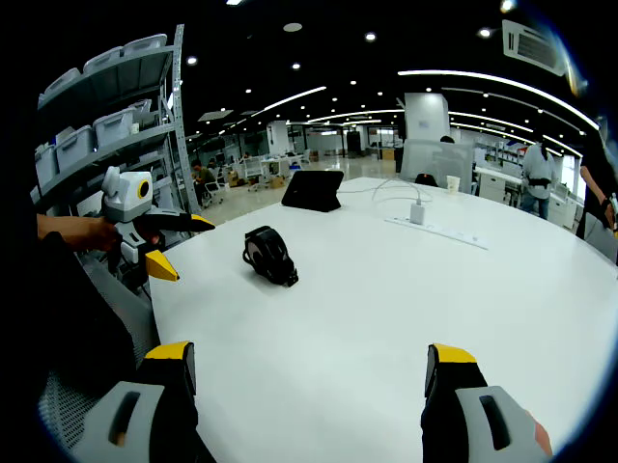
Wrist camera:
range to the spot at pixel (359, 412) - 14 centimeters
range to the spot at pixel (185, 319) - 27 centimeters
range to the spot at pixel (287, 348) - 22 centimeters
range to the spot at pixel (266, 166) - 466 centimeters
